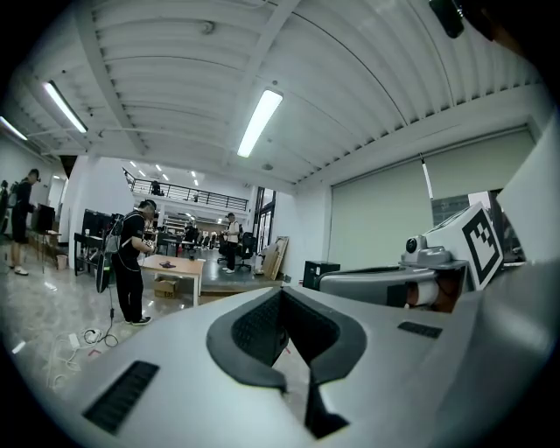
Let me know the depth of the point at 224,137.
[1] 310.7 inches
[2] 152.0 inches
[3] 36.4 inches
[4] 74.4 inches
4
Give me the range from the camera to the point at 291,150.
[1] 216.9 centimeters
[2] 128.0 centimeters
1
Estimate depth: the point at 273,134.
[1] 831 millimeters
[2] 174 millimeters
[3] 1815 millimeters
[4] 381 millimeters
3
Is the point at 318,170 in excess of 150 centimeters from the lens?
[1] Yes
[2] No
1
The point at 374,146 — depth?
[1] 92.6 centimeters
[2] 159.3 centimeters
2
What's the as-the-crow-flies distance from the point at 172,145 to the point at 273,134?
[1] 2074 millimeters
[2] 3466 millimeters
1
